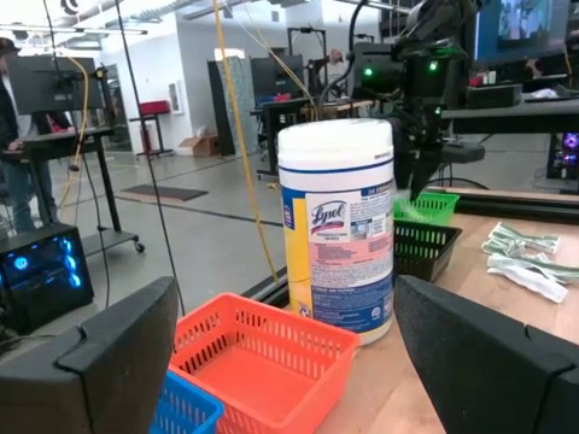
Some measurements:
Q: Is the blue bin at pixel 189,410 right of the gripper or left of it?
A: left
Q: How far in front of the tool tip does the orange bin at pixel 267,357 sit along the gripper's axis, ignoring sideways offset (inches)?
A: 8.4 inches
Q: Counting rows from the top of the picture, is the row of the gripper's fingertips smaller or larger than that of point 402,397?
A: smaller
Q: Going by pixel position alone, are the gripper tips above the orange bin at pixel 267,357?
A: yes
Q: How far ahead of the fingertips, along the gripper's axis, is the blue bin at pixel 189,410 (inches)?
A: 4.4 inches
